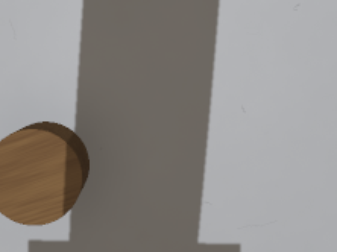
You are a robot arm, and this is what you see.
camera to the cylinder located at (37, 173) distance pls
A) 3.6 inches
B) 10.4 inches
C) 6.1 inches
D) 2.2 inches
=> B
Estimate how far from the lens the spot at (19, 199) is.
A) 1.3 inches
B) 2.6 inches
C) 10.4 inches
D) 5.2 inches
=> C
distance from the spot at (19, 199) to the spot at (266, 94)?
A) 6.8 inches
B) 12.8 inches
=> A
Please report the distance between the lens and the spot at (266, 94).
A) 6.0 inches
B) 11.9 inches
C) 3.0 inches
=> B
